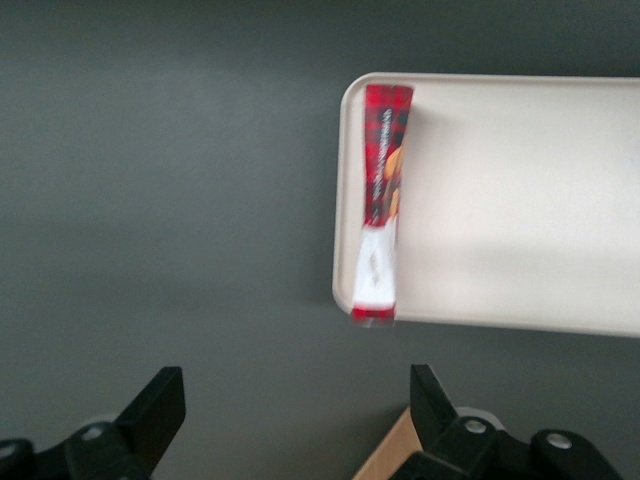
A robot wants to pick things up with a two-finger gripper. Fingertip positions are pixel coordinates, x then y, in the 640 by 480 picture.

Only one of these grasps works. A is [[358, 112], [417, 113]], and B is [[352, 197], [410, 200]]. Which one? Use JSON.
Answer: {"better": "B", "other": "off_balance"}

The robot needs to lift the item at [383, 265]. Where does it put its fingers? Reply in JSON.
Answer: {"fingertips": [[353, 205], [408, 208]]}

